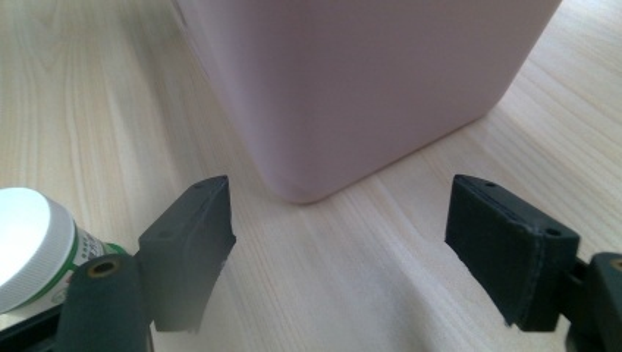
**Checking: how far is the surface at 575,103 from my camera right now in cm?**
18.6

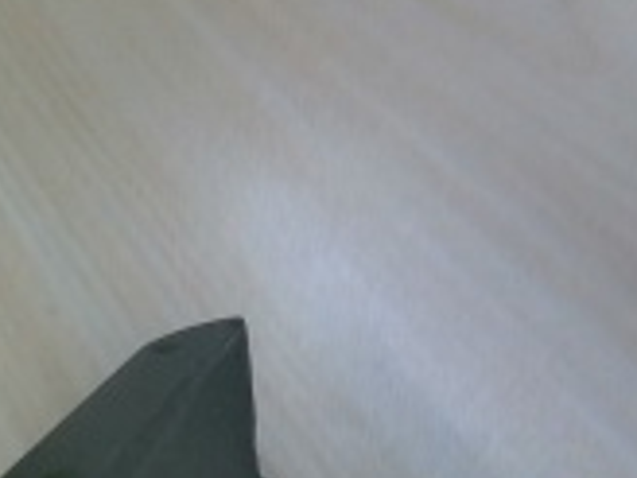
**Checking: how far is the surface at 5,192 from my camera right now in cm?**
15.4

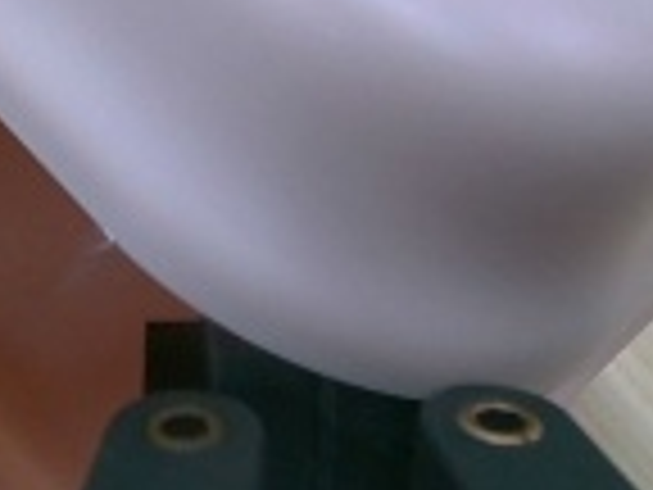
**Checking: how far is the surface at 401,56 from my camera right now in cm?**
6.8

